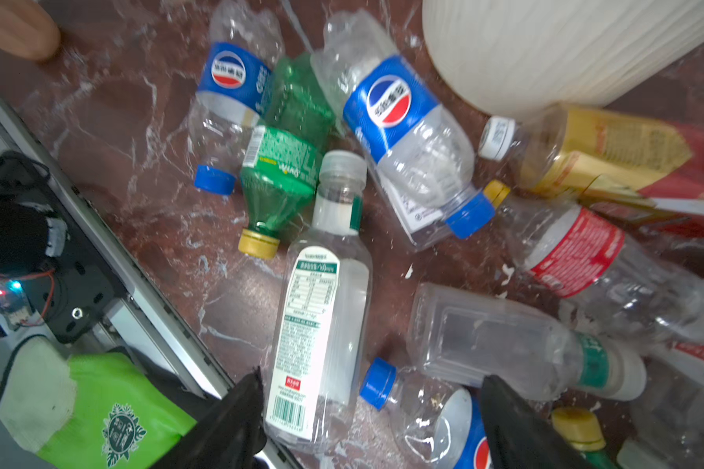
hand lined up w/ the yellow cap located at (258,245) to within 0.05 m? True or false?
False
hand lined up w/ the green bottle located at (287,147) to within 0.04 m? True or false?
False
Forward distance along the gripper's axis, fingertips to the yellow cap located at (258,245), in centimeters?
Roughly 12.7 cm
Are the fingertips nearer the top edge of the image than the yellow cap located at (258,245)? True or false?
False
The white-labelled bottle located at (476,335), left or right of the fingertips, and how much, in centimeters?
7.3 cm right
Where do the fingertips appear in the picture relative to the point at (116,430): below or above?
Above
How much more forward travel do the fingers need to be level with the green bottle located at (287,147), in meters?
Roughly 0.151 m
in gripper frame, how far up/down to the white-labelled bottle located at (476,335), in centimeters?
4.7 cm down
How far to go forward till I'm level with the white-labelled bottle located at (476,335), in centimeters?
Roughly 6.7 cm
